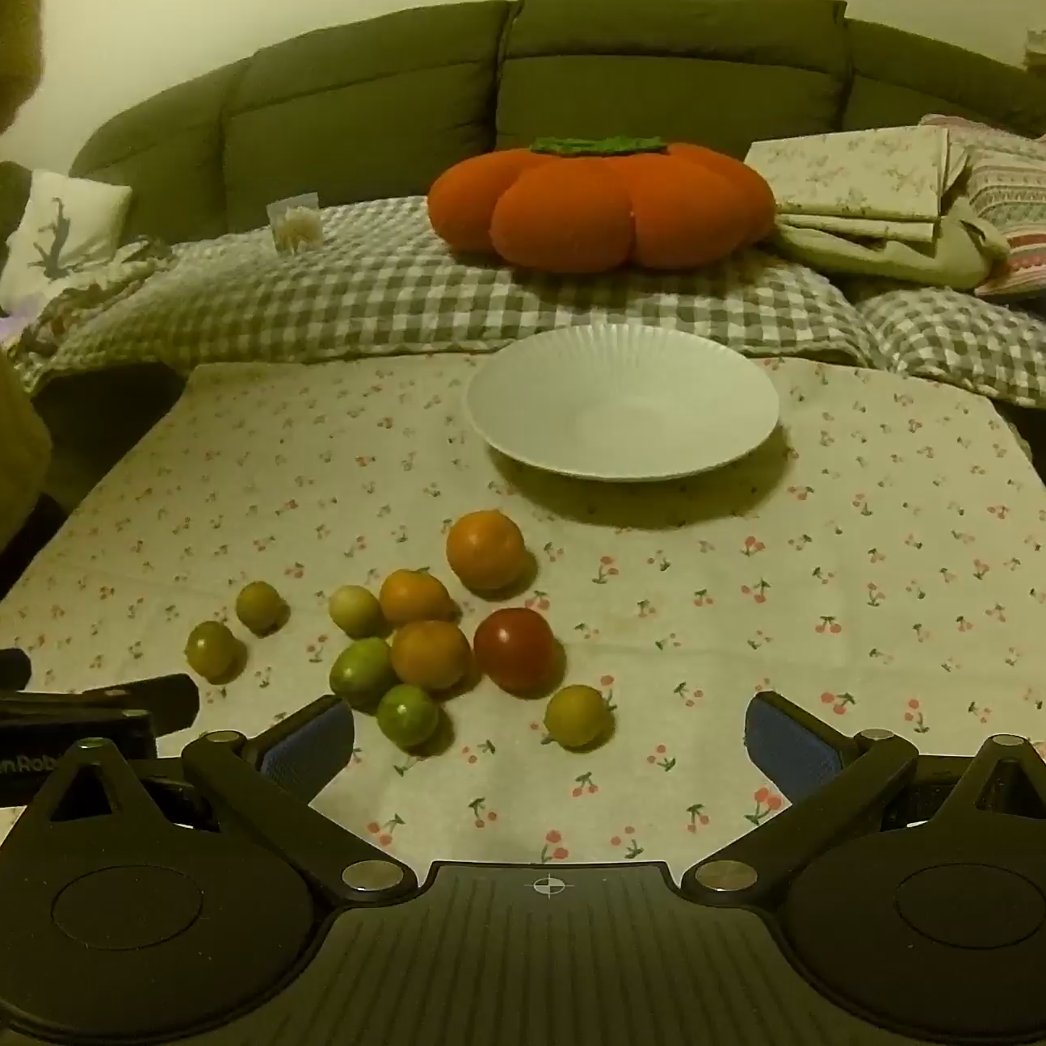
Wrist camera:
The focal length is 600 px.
If both sat the same distance from one lamp, which of the red fruit near (516, 639) or the orange pumpkin cushion near (552, 205) would cast the larger shadow? Answer: The orange pumpkin cushion
If you resized a life-size image of the red fruit near (516, 639) to match the actual dimensions of the orange pumpkin cushion near (552, 205), would you be enlarging it? Answer: Yes
